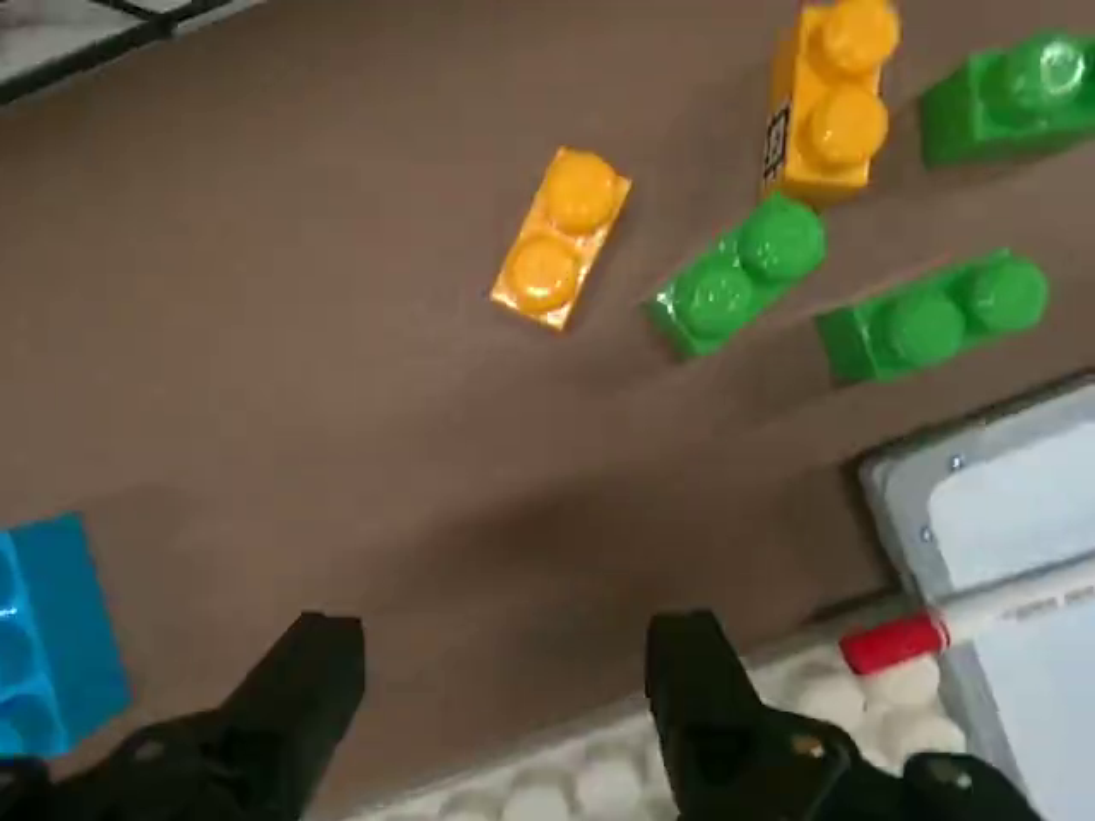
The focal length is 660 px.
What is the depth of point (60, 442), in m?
0.297
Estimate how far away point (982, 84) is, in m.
0.240
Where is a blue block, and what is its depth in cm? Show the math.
Position in the image: (62, 674)
Opposite edges: (65, 515), (65, 751)
Span in the image = 751 - 515 = 236 px
True span ≈ 9.7 cm
Distance from the camera = focal length × true span / span in the image = 660 × 9.7 / 236 = 27.1 cm
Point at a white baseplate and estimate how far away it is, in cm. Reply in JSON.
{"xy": [603, 770], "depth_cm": 26.3}
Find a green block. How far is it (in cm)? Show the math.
Position in the image: (758, 260)
Opposite edges: (715, 245), (767, 307)
Span in the image = √((767 - 715)² + (307 - 245)²) = 81 px
True span ≈ 3.0 cm
Distance from the camera = focal length × true span / span in the image = 660 × 3.0 / 81 = 24.4 cm
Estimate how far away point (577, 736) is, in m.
0.283
